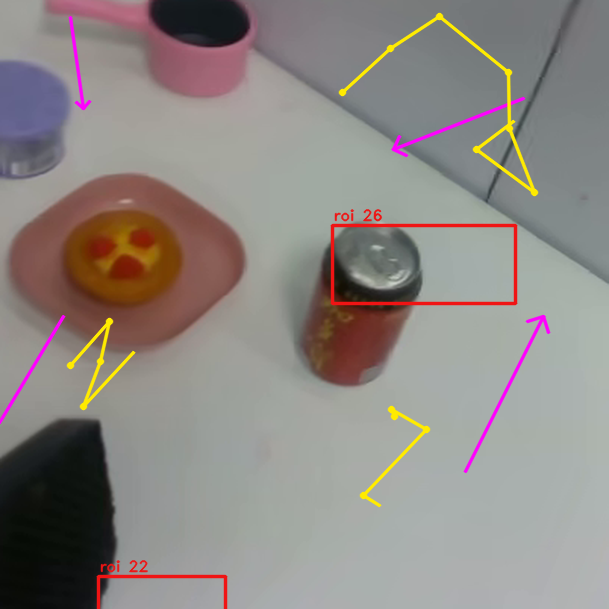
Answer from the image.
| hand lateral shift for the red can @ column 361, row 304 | left 1.6 in |
